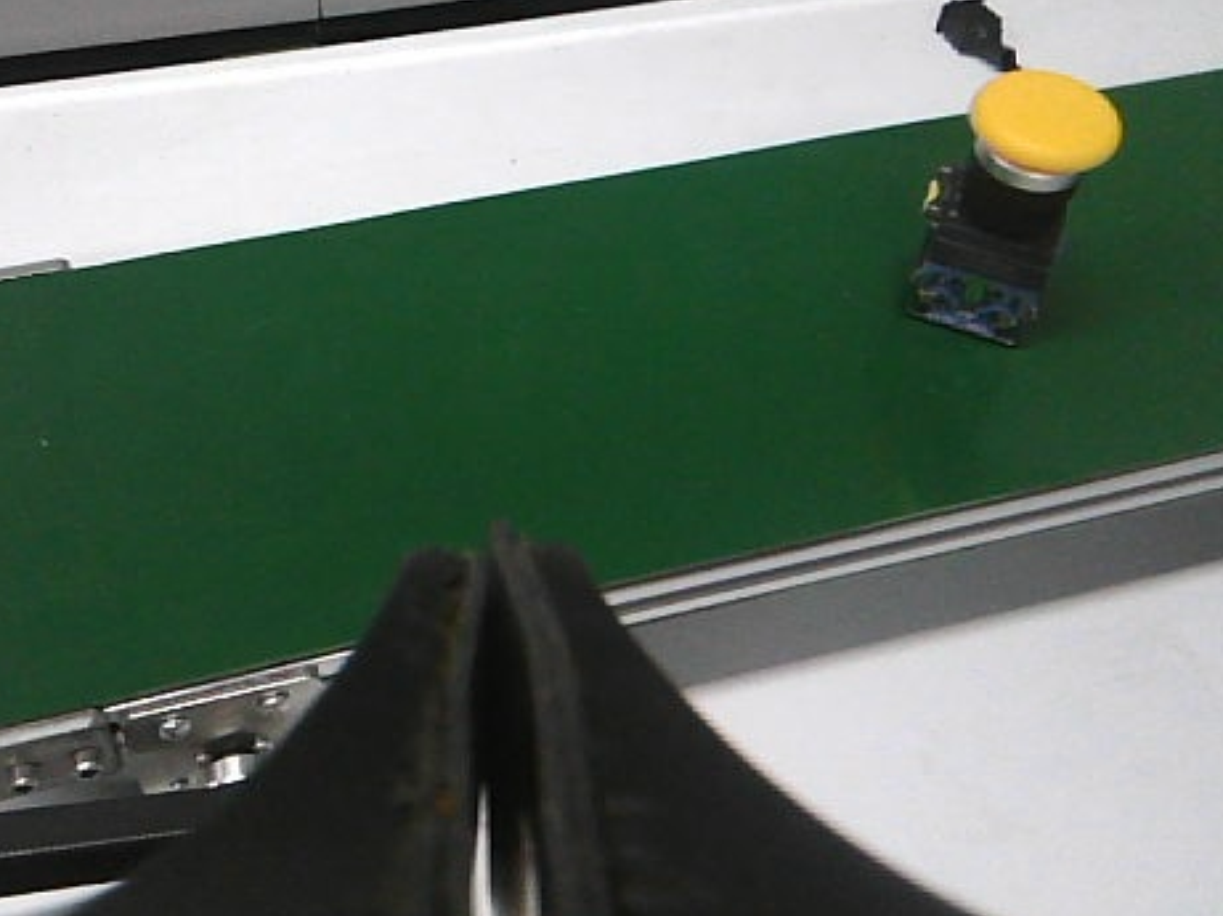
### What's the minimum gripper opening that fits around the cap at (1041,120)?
38 mm

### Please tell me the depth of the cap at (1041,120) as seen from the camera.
353 mm

